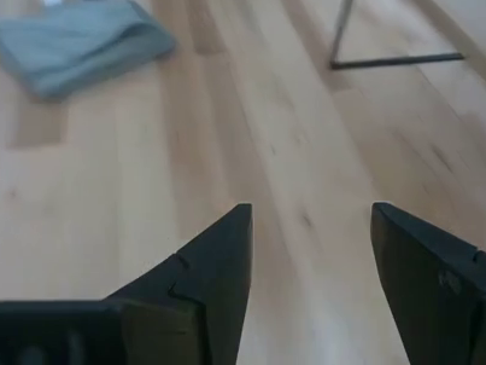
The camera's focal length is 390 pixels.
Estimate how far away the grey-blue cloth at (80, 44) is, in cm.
39.2
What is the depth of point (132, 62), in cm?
42.1
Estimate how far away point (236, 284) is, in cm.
8.4
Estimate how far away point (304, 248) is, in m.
0.306
